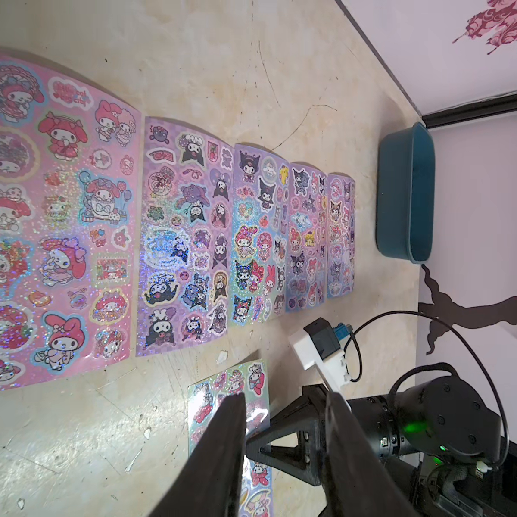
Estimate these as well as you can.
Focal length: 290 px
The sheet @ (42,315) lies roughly 15.6 cm from the fingertips.
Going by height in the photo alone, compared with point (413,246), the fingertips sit lower.
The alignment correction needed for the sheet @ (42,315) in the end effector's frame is 13.8 cm to the left and 2.0 cm down.
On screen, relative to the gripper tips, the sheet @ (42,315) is higher.
